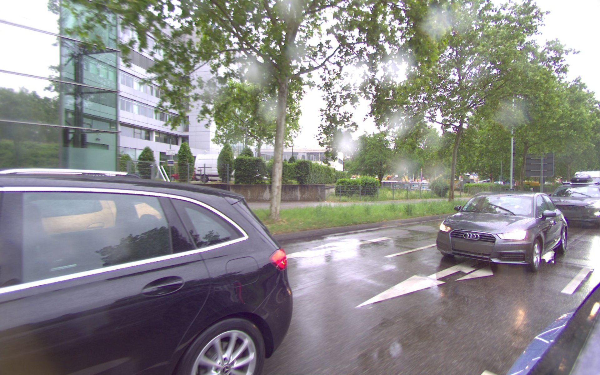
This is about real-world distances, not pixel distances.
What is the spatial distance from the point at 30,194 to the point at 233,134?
34.2 m

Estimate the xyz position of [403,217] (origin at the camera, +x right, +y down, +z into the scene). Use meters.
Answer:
(4.55, 1.35, 13.07)

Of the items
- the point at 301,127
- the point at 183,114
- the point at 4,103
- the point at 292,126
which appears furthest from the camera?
the point at 301,127

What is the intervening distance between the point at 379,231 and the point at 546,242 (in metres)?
4.66

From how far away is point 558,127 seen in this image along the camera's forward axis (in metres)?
26.2

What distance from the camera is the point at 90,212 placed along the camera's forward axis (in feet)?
5.71

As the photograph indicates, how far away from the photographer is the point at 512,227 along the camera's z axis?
546 centimetres

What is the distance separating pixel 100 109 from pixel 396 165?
32395 mm

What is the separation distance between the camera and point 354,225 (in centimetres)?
1070

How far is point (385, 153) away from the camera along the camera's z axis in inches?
1614

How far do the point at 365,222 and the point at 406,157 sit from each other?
31368 mm

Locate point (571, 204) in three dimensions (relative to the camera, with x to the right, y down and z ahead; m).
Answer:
(10.38, 0.76, 11.70)

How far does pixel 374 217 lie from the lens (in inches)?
478

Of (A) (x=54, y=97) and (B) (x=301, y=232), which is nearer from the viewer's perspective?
(B) (x=301, y=232)

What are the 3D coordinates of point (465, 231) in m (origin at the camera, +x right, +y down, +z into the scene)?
(3.19, 0.87, 5.84)

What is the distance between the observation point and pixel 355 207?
15.3 metres

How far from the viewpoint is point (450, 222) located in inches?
246

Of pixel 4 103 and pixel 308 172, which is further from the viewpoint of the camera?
pixel 308 172

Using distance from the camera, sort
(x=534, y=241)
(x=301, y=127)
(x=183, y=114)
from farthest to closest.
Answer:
(x=301, y=127) > (x=183, y=114) > (x=534, y=241)

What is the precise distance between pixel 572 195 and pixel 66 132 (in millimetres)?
21840

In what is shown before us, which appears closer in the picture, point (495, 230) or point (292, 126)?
point (495, 230)

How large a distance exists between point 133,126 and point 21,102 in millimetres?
39413

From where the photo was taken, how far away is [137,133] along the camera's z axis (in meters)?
50.6
